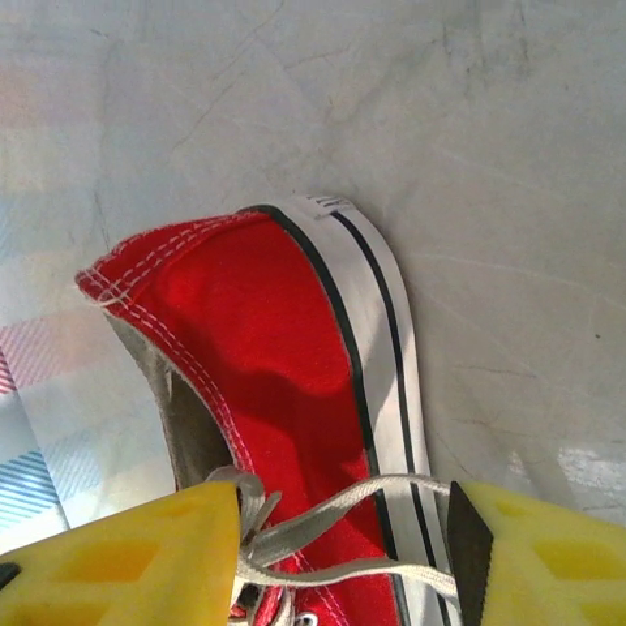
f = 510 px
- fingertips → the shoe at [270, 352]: 0.049 meters
